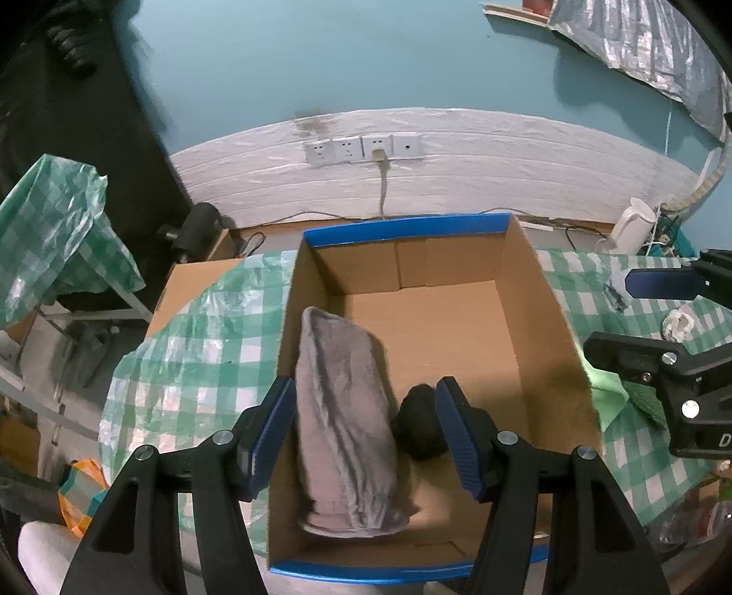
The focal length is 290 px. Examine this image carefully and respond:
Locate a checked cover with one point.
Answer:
(55,234)

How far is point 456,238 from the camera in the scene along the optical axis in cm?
29.2

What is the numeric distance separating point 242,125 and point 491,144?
2.390ft

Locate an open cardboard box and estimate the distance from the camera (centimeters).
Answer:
(529, 313), 24.9 centimeters

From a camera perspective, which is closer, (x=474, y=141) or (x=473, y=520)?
(x=473, y=520)

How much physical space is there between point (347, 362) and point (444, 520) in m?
0.180

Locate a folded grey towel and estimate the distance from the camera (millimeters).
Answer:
(346, 417), 223 millimeters

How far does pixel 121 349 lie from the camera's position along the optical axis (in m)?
0.800

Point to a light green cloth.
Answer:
[609, 392]

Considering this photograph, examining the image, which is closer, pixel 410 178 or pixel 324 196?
pixel 410 178

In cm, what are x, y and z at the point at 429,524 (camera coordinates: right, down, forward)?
(5.9, 20.8, 20.0)

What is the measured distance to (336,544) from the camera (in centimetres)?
18.7

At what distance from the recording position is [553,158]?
0.682 metres

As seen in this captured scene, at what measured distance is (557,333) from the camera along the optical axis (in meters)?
0.198

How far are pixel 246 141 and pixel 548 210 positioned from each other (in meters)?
1.036

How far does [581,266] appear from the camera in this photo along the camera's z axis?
13.06 inches

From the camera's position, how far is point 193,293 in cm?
39.0

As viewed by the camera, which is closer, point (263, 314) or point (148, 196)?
point (263, 314)

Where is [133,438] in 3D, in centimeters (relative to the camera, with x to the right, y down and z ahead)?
(-31.8, 19.0, 26.1)

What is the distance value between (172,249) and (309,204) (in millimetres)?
491

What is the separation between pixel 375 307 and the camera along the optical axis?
354mm
